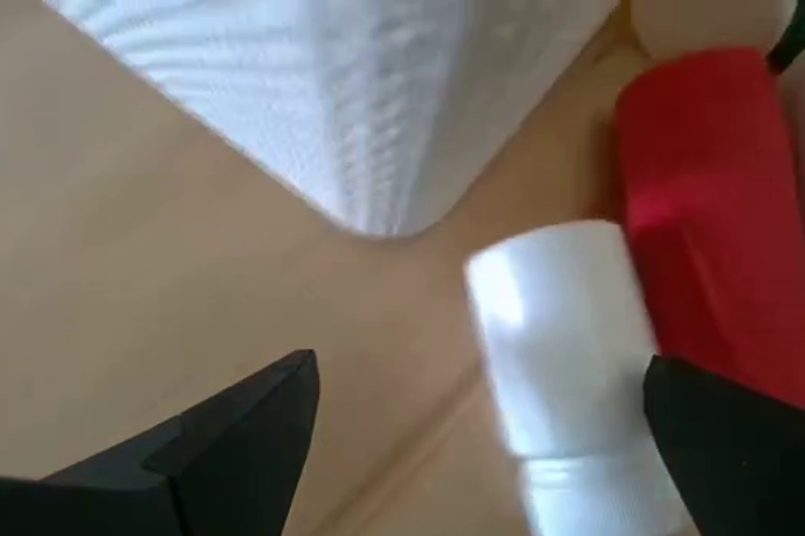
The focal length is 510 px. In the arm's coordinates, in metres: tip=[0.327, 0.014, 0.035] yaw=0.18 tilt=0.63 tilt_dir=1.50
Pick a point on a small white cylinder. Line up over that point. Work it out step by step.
Small white cylinder: at (572, 374)
Spot straight below the gripper: (451, 383)
Offset right in the picture ≈ 0.021 m
Offset up in the picture ≈ 0.000 m
Picture right, in the arm's axes = (cos(yaw), sin(yaw)) = (cos(0.18), sin(0.18)) = (0.984, 0.179)
Picture up, in the arm's axes = (-sin(yaw), cos(yaw)) = (-0.179, 0.984)
Move = offset right × picture right + offset up × picture up = 0.021 × (0.984, 0.179) + 0.000 × (-0.179, 0.984) = (0.021, 0.004) m
Target = tip + move = (0.327, 0.014) + (0.021, 0.004) = (0.348, 0.018) m
Distance to move = √(0.021² + 0.004²) = 0.021 m
Lined up already (within 0.02 m)? 0.021 ≥ 0.02, so no
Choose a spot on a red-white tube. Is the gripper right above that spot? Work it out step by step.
Red-white tube: at (712, 218)
Spot straight below the gripper: (451, 383)
Offset right in the picture ≈ 0.060 m
Offset up in the picture ≈ 0.039 m
Picture right, in the arm's axes = (cos(yaw), sin(yaw)) = (cos(0.18), sin(0.18)) = (0.984, 0.179)
Picture up, in the arm's axes = (-sin(yaw), cos(yaw)) = (-0.179, 0.984)
Move = offset right × picture right + offset up × picture up = 0.060 × (0.984, 0.179) + 0.039 × (-0.179, 0.984) = (0.052, 0.049) m
Target = tip + move = (0.327, 0.014) + (0.052, 0.049) = (0.379, 0.063) m
Distance to move = √(0.052² + 0.049²) = 0.071 m
Lined up (within 0.02 m)? 0.071 ≥ 0.02, so no
